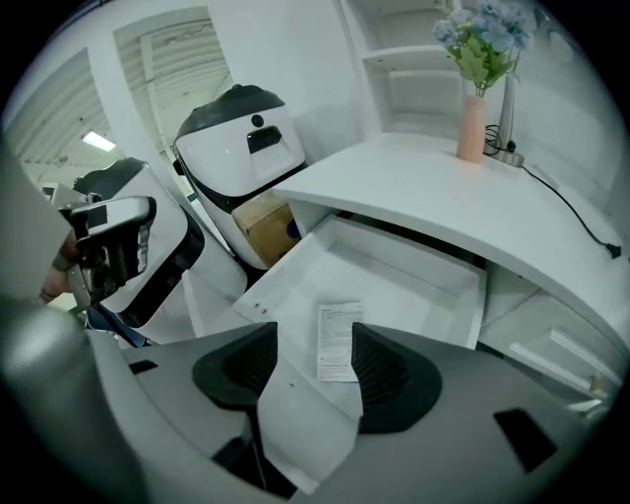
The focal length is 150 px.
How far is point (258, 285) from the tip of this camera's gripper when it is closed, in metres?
0.183

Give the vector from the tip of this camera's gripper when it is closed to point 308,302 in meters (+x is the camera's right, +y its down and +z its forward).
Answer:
(-0.005, 0.055, 0.195)

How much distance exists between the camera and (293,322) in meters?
0.279

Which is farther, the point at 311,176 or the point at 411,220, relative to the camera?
the point at 311,176

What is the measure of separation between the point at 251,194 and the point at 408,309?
0.637 meters

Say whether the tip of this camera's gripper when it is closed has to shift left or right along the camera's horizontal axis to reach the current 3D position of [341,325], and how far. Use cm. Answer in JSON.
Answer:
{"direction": "right", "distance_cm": 5.6}

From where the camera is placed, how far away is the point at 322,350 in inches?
9.11

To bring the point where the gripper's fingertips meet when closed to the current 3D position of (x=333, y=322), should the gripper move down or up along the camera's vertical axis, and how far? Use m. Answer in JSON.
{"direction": "down", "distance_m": 0.081}

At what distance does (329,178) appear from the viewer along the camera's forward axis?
8.21 inches

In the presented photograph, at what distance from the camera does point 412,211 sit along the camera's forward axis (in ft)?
0.386

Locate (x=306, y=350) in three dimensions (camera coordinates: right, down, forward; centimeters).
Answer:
(-1.4, 18.0, 23.9)

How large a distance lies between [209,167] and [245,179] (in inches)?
6.17

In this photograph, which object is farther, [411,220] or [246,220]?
[246,220]

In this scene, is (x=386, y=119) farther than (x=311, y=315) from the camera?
Yes

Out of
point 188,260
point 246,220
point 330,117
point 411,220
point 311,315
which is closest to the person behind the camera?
point 411,220

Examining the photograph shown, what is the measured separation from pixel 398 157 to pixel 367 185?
138mm

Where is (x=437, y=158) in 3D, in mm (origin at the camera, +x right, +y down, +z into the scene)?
(226, -169, 199)

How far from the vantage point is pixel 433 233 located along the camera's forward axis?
0.356 ft

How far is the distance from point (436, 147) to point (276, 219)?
1.462 feet

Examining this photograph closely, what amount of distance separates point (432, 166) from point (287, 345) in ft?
1.305

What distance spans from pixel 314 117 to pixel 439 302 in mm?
974

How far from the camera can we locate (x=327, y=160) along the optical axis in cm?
28.8

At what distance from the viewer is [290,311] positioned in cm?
29.6

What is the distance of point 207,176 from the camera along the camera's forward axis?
0.490 meters

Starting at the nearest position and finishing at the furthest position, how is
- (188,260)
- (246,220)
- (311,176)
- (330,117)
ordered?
(311,176)
(246,220)
(188,260)
(330,117)

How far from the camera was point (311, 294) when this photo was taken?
1.025ft

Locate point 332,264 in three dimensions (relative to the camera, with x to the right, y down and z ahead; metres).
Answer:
(0.043, 0.032, 0.353)
